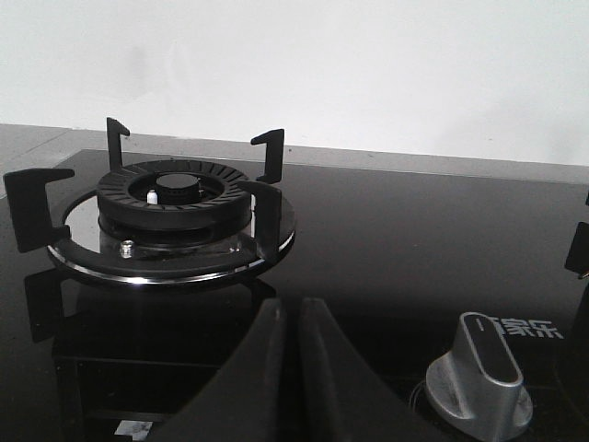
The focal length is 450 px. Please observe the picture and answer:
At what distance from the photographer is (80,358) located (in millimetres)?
217

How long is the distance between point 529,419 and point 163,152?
0.46 metres

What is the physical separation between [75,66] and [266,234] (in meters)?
0.43

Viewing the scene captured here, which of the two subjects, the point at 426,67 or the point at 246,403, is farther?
the point at 426,67

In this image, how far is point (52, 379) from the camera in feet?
0.67

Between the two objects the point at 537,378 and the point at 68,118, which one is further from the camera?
the point at 68,118

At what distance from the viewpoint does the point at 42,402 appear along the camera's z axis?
0.19 m

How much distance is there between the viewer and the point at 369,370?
82 mm

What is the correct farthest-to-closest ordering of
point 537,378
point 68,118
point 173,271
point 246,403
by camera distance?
1. point 68,118
2. point 173,271
3. point 537,378
4. point 246,403

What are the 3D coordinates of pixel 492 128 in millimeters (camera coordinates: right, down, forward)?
(257, -96, 593)

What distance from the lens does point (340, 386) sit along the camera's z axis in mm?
76

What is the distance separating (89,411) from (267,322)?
136 millimetres

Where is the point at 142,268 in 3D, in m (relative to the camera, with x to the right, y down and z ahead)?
(-0.092, 0.040, 0.275)

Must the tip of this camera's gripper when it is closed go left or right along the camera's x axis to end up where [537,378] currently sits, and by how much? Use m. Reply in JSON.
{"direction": "right", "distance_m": 0.119}

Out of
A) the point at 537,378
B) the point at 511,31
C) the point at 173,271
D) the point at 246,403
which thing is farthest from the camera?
the point at 511,31

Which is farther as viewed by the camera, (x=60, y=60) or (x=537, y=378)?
(x=60, y=60)

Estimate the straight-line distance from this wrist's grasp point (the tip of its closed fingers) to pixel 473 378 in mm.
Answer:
100

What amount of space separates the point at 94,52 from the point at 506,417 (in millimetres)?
575

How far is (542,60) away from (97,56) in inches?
21.52

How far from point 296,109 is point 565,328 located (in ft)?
1.34

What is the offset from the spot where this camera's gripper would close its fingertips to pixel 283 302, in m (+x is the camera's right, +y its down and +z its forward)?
(-0.006, 0.026, 0.153)

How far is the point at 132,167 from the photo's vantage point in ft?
1.22

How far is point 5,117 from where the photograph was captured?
0.60 meters

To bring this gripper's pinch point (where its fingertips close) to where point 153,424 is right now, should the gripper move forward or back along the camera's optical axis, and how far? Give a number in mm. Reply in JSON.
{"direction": "forward", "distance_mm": 70}

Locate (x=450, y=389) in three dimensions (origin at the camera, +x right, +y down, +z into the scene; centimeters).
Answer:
(6.5, 7.9, 19.2)

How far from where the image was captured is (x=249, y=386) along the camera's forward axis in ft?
0.24

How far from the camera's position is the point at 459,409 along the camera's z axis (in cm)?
18.8
